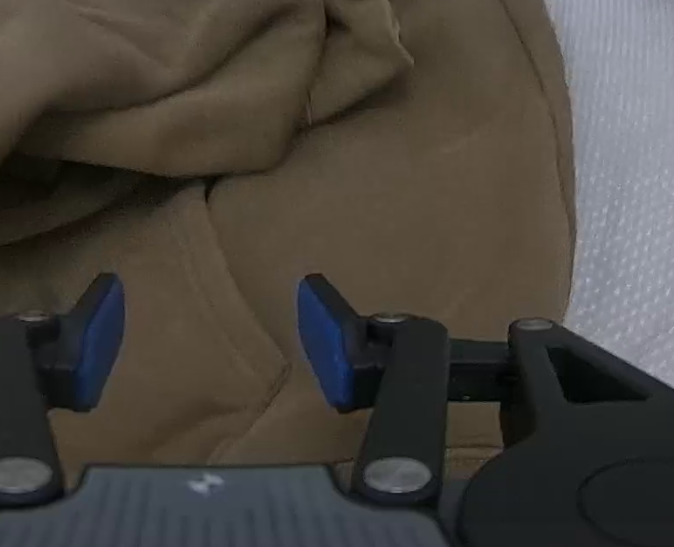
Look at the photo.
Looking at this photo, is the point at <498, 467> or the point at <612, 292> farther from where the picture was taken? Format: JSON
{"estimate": "point at <612, 292>"}

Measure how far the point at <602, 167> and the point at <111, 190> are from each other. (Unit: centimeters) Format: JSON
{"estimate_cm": 22.3}

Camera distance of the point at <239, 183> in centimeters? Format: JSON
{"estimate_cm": 28.2}

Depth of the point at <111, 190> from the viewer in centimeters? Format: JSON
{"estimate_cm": 28.1}

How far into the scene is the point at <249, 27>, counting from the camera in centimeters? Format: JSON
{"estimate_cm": 28.6}

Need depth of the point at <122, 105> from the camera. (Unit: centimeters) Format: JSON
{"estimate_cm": 26.6}

